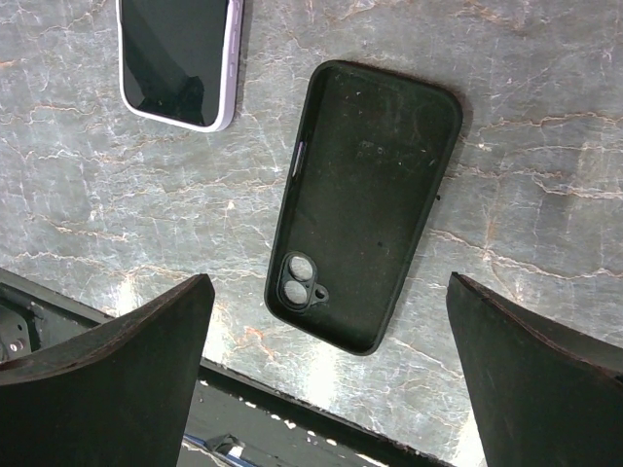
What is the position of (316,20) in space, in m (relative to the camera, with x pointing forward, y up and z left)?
(0.205, 0.105, -0.003)

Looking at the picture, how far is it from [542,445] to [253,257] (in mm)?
206

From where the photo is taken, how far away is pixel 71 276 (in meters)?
0.356

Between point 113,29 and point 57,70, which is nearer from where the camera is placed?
point 113,29

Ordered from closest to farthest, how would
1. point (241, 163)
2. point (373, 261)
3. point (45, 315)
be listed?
point (373, 261) → point (241, 163) → point (45, 315)

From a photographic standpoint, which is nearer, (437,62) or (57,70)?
(437,62)

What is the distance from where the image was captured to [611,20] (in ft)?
0.510

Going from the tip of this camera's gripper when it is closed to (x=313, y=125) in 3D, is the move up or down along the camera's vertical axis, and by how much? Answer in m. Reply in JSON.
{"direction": "up", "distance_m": 0.074}

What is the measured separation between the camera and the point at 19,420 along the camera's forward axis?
6.0cm

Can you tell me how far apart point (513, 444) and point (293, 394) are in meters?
0.214

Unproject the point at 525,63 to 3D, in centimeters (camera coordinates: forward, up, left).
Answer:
(17.2, 7.2, -9.1)

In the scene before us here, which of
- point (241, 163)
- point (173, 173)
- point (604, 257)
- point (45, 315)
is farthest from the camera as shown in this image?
point (45, 315)

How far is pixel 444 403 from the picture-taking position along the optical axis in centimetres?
23.8

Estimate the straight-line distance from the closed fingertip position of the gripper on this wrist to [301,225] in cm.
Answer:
9.5

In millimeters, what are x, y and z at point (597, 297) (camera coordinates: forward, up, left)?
(186, -30, -133)

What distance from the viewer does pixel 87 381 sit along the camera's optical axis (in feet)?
0.248

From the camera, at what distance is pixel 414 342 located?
0.235m

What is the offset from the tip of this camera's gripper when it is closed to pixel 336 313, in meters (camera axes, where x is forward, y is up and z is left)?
(0.100, -0.030, -0.009)

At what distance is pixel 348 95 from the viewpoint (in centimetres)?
20.6

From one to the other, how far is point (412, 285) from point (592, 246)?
8.7 cm

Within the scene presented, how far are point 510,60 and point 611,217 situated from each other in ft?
0.266

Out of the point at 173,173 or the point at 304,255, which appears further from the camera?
the point at 173,173

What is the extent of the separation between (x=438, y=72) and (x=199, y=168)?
0.152 metres

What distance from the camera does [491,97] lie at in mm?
182

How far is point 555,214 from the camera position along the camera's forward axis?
7.25 inches

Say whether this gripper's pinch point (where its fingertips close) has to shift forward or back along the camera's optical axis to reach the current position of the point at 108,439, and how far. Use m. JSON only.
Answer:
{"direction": "back", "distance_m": 0.066}

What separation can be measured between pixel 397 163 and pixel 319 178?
0.043 metres
